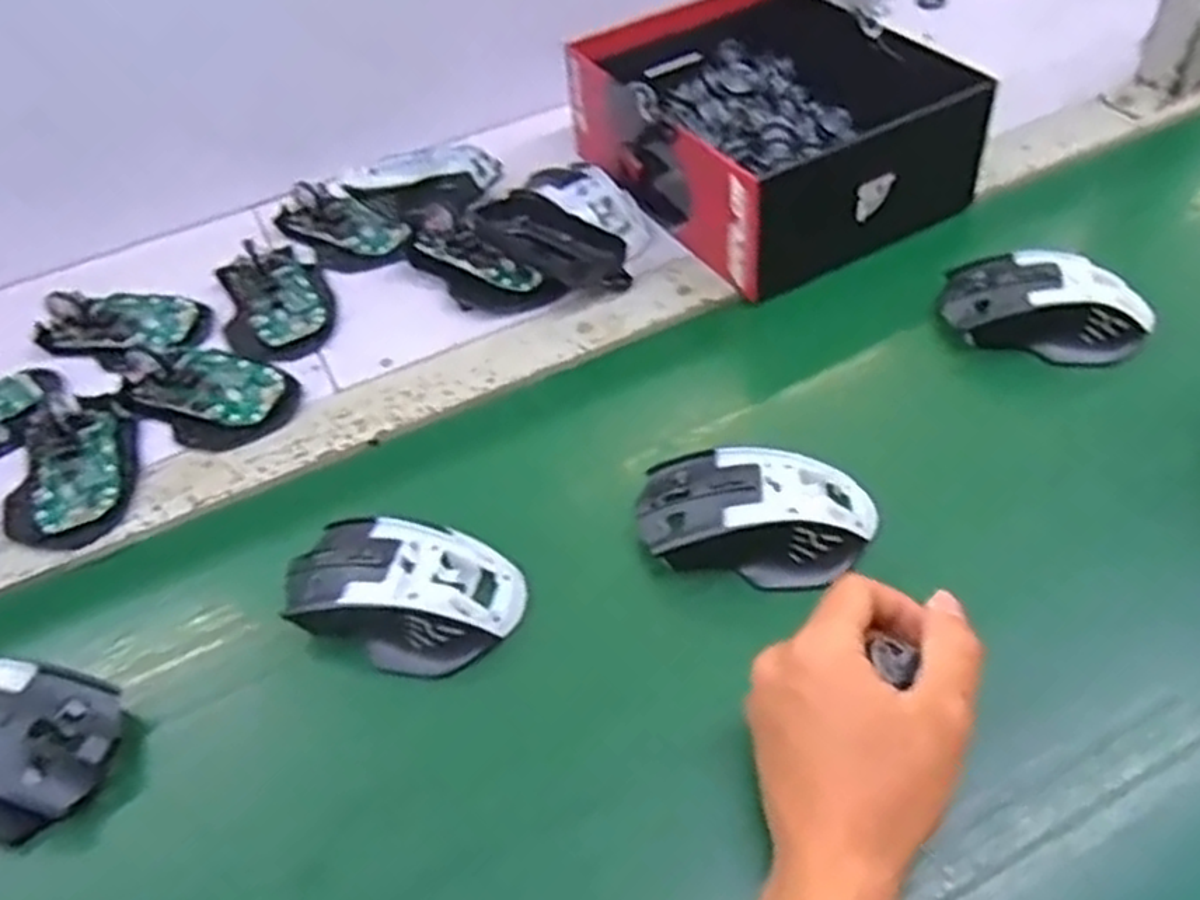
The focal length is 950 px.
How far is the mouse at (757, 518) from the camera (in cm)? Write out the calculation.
Edge pixels: (642, 488), (872, 540)
True size: about 11.7 cm
Size in pixels = sqrt((872 - 642)^2 + (540 - 488)^2) = 236 px
Distance from the camera = focal length * true size / size in pixels = 950 * 11.7 / 236 = 47.1 cm
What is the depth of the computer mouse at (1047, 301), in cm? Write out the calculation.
Edge pixels: (944, 283), (1155, 328)
True size: about 12.6 cm
Size in pixels = sqrt((1155 - 944)^2 + (328 - 283)^2) = 216 px
Distance from the camera = focal length * true size / size in pixels = 950 * 12.6 / 216 = 55.4 cm
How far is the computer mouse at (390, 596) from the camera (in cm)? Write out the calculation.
Edge pixels: (287, 569), (522, 620)
True size: about 11.7 cm
Size in pixels = sqrt((522 - 287)^2 + (620 - 569)^2) = 240 px
Distance from the camera = focal length * true size / size in pixels = 950 * 11.7 / 240 = 46.3 cm
